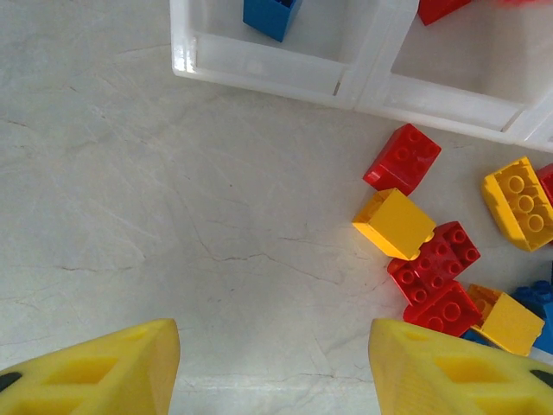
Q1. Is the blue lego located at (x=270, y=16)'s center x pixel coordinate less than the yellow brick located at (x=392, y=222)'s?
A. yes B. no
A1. A

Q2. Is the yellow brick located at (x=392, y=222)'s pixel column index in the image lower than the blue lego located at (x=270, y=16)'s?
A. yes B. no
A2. B

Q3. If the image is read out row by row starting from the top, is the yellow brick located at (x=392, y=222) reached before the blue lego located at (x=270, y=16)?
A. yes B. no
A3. B

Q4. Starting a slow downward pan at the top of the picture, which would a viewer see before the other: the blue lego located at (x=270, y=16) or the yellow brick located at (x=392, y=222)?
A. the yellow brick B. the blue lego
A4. B

